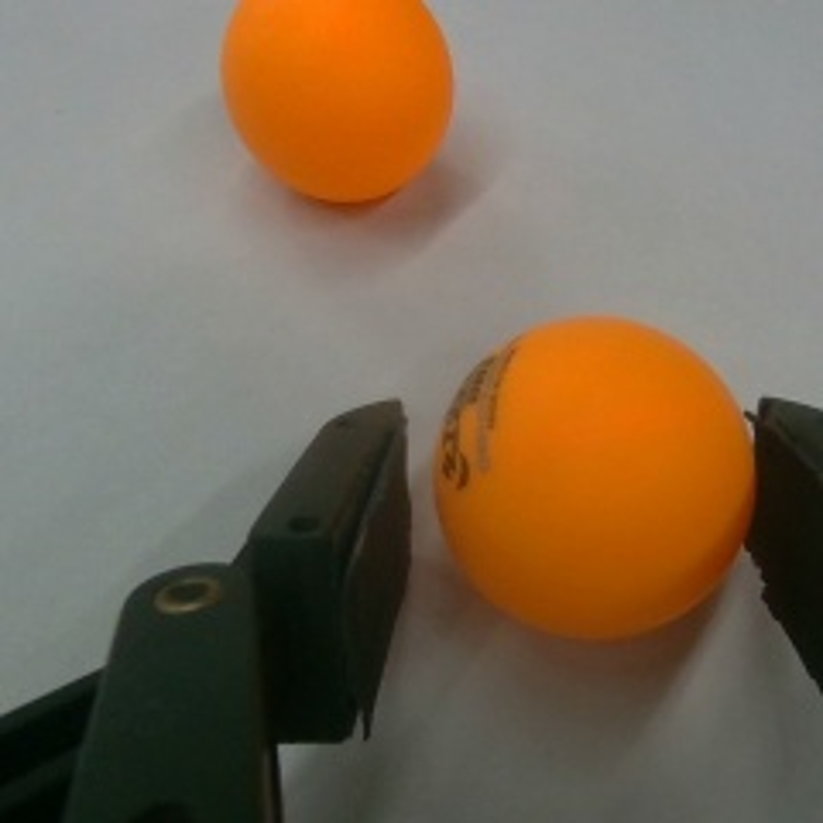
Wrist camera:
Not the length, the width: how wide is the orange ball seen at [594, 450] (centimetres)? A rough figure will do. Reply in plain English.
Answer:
The orange ball seen at [594, 450] is roughly 3 cm across.
